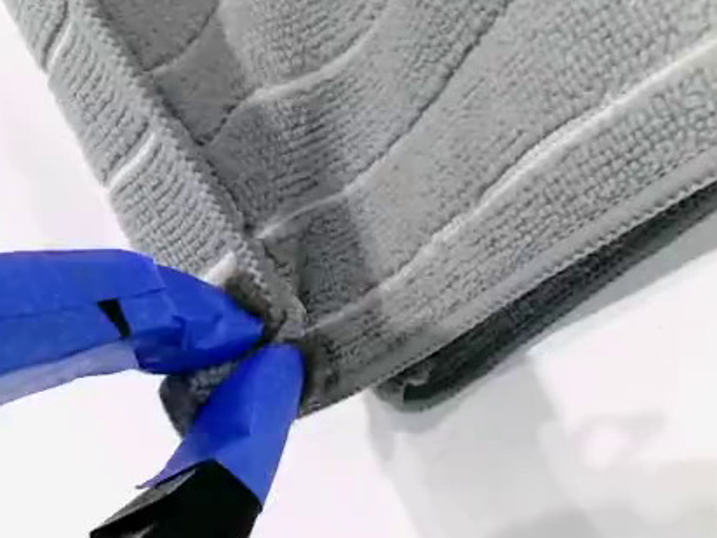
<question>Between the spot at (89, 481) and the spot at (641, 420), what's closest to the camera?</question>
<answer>The spot at (641, 420)</answer>
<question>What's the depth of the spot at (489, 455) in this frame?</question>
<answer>18.4 centimetres</answer>
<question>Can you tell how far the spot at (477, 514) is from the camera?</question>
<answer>18.9 centimetres</answer>
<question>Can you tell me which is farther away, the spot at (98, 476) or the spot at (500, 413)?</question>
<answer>The spot at (98, 476)</answer>
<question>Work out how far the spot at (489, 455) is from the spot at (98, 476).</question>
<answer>16.5 centimetres</answer>
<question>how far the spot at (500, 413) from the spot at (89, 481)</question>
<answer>17.7 centimetres</answer>
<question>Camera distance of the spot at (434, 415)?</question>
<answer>19.1 centimetres</answer>
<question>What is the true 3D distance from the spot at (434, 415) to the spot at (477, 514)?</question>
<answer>2.5 centimetres</answer>
